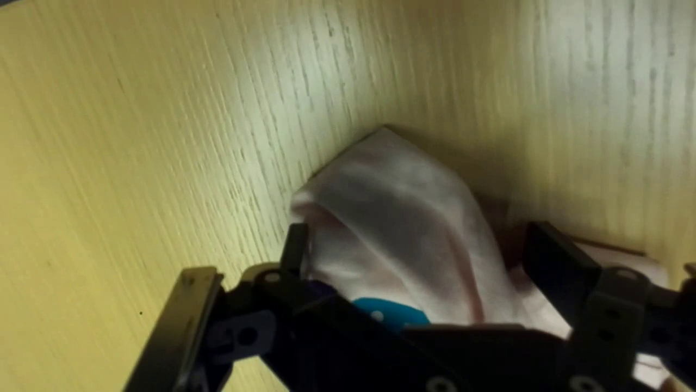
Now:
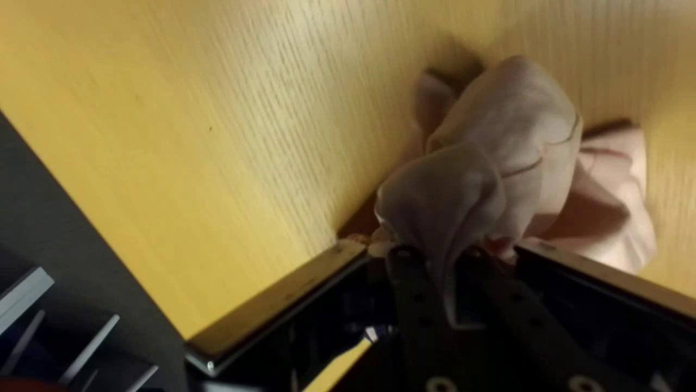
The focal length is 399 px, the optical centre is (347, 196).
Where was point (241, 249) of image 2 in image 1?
out of view
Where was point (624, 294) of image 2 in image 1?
on the gripper
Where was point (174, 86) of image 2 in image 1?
[95, 261]
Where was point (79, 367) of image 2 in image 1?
out of view
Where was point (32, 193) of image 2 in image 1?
out of view
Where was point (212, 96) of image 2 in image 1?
[143, 279]
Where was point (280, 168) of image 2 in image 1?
hidden
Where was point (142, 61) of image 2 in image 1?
[56, 229]
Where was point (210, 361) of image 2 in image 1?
on the gripper
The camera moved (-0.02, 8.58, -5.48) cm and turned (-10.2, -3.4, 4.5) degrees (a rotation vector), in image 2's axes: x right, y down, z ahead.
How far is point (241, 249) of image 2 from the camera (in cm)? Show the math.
Same point in image 1: out of view, so can't triangulate
Depth by eye ≈ 37.4 cm
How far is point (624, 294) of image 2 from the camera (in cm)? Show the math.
Same point in image 1: it moves with the camera, so can't triangulate
Depth by eye ≈ 10.6 cm
